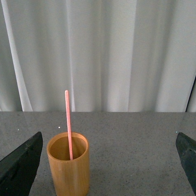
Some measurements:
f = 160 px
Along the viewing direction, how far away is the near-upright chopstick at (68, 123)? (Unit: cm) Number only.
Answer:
33.7
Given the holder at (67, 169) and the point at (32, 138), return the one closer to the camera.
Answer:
point at (32, 138)
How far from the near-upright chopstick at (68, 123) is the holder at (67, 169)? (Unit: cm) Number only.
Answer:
9.1
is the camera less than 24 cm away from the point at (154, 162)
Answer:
No
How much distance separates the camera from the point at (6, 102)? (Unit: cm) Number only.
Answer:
63.5
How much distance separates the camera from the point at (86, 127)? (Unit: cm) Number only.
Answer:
56.4
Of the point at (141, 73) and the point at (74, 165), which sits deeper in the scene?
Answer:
point at (141, 73)
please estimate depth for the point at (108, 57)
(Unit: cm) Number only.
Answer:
55.4
